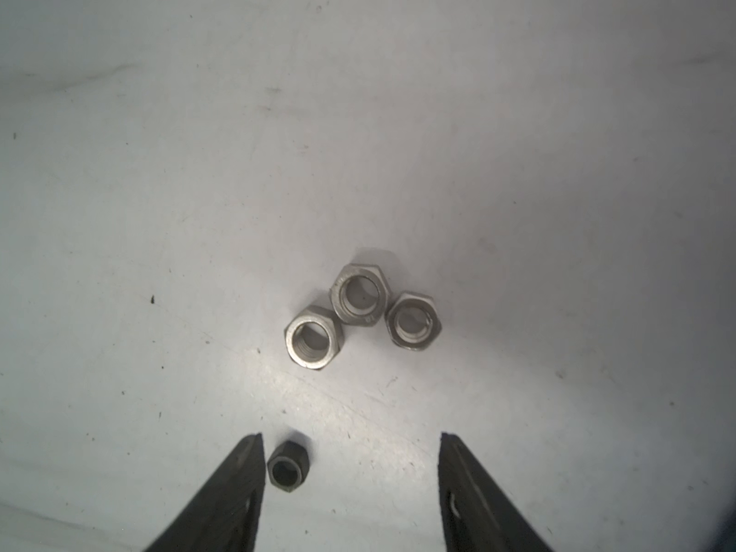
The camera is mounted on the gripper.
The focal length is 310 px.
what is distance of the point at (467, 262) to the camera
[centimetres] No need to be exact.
13 centimetres
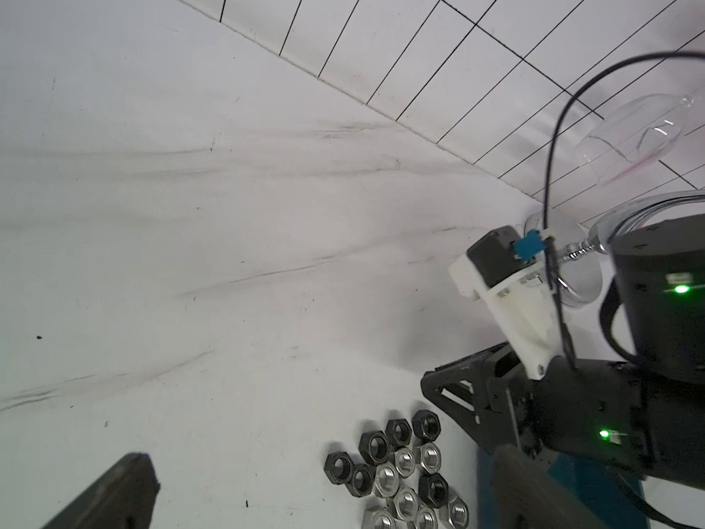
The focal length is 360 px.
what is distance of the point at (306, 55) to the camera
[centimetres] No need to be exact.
45 centimetres
